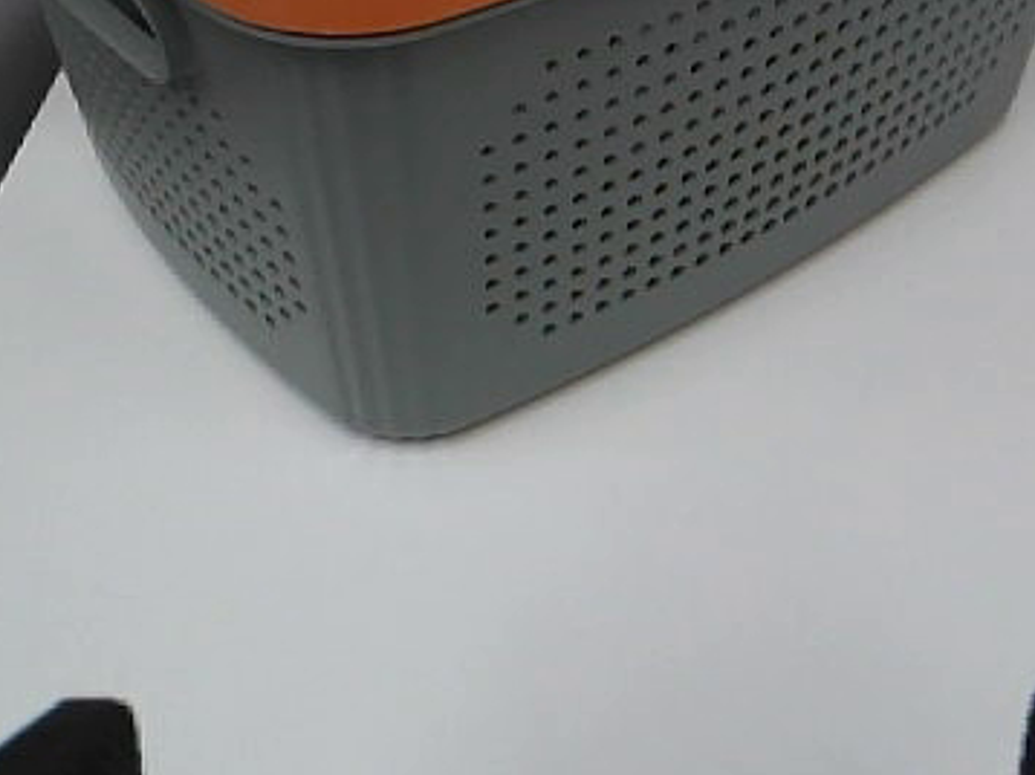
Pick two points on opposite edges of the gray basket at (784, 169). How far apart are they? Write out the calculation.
Actual size ≈ 34.9 cm
Opposite edges: (82, 115), (1001, 115)
Apparent size = 1001 − 82 = 919 px
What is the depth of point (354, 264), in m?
0.406
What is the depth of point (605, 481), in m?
0.468
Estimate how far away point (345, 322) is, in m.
0.428
